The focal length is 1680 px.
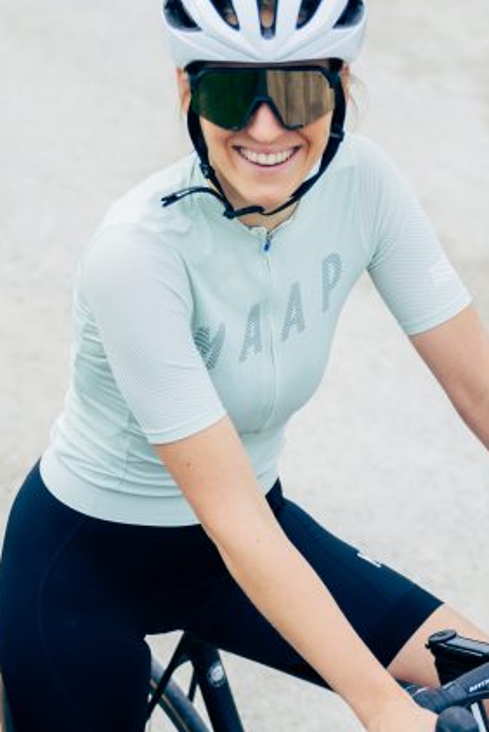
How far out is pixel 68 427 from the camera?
320 cm

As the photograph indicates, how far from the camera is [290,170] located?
2.84 metres

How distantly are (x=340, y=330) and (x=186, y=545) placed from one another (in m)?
3.57

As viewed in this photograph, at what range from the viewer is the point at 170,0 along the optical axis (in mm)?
2890

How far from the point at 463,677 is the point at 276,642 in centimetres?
66

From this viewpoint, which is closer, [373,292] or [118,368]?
[118,368]

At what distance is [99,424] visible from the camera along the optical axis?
10.2ft

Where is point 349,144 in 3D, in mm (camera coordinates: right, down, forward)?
(184, -386, 2995)

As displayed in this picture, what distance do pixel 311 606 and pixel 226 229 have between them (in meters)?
0.66

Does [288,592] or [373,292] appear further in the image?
[373,292]

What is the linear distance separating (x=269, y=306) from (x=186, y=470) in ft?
1.17

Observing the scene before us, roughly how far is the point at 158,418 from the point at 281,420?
1.39ft

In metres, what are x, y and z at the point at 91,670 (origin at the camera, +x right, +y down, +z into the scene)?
(-0.29, 0.57, 3.12)

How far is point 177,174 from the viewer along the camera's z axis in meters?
2.91

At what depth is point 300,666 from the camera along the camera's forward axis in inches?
131

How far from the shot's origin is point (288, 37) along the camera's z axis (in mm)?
2803

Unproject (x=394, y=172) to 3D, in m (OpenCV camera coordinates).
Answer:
(0.27, -0.35, 3.09)

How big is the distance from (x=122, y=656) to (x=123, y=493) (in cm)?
31

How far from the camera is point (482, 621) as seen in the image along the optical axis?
513 centimetres

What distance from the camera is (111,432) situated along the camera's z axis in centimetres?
308
